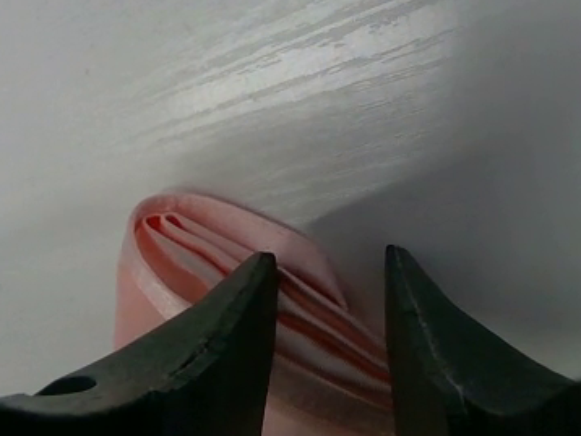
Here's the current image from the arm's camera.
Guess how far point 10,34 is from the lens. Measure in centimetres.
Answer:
17.1cm.
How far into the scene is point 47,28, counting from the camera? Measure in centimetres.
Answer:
Approximately 16.5cm.
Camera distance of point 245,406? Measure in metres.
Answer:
Depth: 0.109m.
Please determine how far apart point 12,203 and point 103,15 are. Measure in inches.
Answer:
~2.7in
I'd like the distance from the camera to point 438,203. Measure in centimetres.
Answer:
About 13.8cm.
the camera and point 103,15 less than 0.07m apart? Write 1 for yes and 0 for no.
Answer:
0
